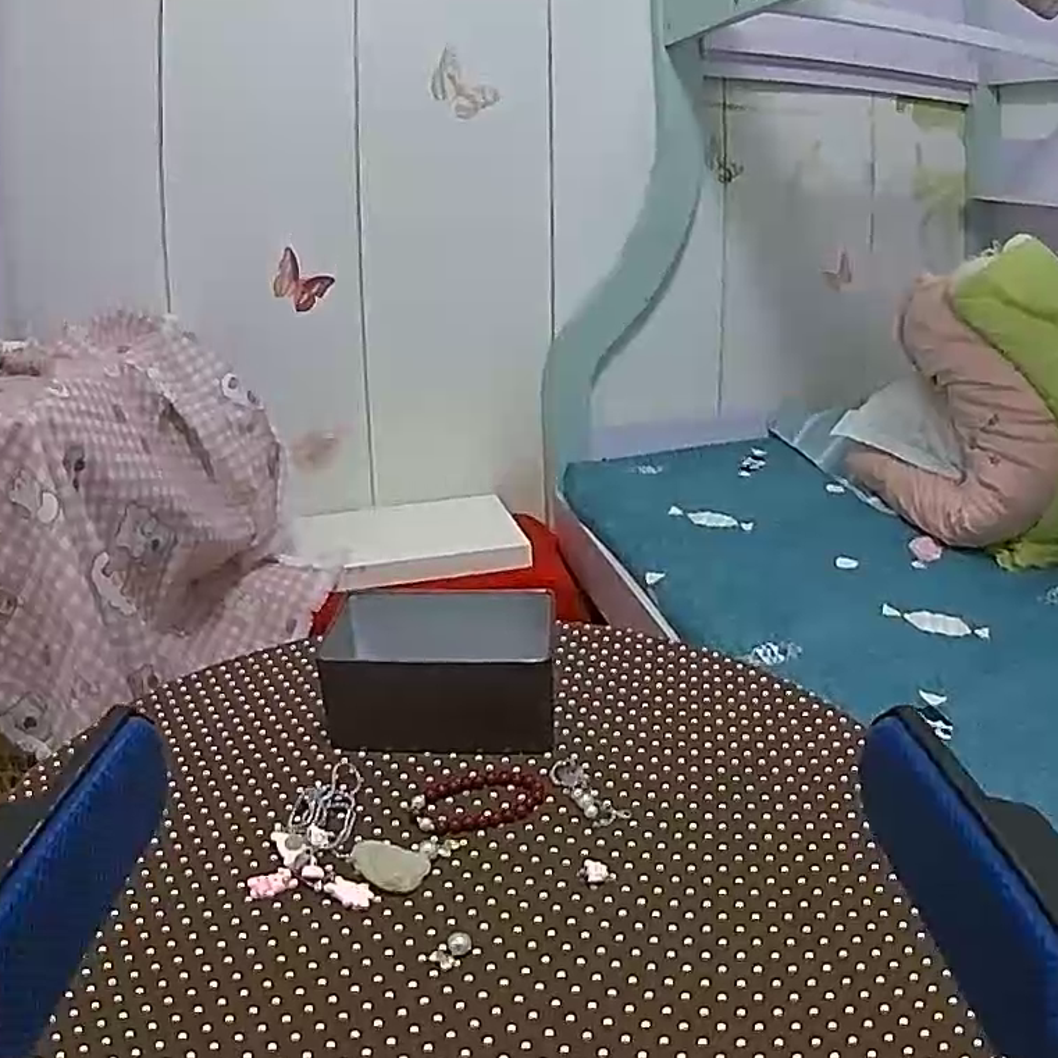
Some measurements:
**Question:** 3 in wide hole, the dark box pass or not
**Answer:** no

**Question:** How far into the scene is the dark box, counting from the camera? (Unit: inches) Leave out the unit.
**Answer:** 19.6

